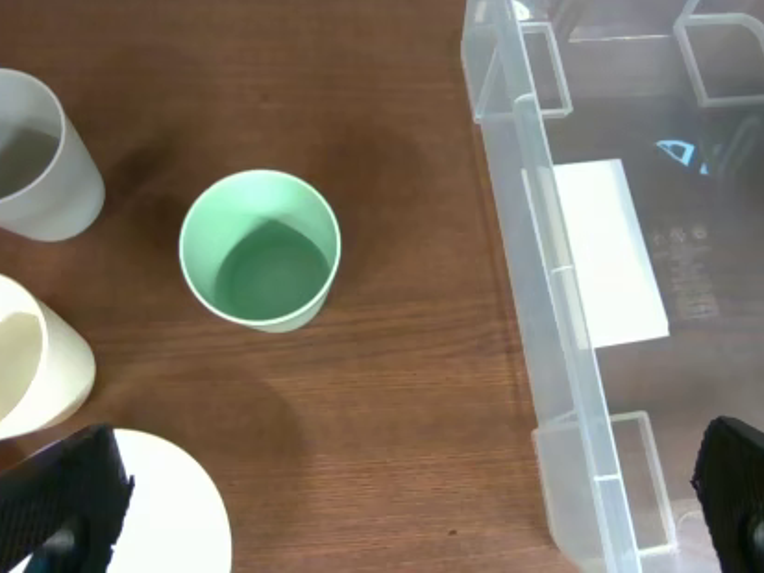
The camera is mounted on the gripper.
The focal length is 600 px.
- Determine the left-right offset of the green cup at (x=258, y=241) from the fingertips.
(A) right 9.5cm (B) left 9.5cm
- B
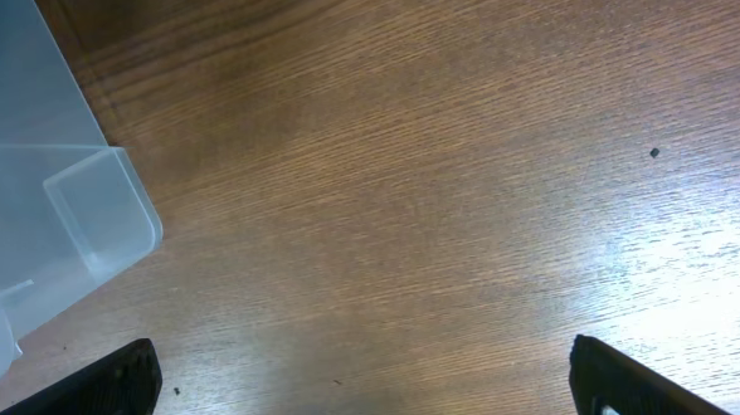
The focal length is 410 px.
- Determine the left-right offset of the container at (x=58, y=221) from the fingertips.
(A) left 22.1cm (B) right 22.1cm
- A
